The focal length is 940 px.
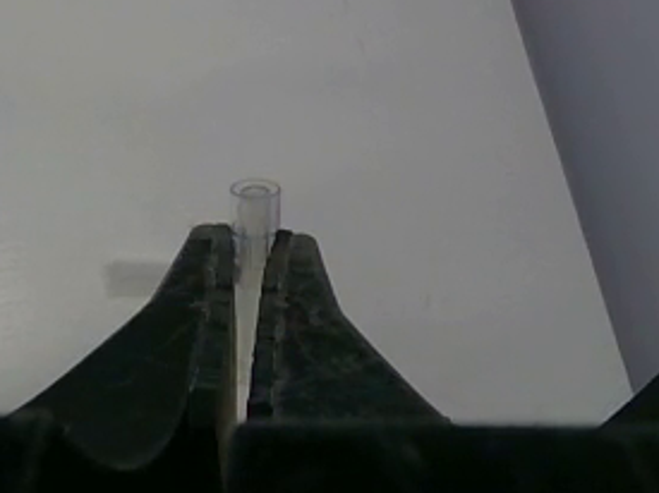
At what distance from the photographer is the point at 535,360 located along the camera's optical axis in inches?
25.51

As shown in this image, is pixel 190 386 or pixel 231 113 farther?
pixel 231 113

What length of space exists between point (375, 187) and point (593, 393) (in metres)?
0.25

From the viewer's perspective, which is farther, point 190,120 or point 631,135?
point 631,135

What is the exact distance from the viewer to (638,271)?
0.76m

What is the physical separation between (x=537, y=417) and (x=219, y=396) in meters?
0.57

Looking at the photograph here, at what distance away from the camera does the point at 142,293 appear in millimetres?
431

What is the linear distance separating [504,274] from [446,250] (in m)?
0.06

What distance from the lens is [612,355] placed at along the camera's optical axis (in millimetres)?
724

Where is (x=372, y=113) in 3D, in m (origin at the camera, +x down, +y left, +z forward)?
(-0.083, -0.026, 0.578)

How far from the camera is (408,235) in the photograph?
1.897ft

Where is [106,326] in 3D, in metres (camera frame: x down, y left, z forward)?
(0.034, 0.098, 0.414)

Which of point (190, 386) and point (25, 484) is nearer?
point (25, 484)

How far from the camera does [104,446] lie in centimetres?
6.9

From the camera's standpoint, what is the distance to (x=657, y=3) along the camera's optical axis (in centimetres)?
71.5

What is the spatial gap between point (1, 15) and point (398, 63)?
28.2 cm

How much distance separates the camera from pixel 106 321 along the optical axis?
16.32 inches
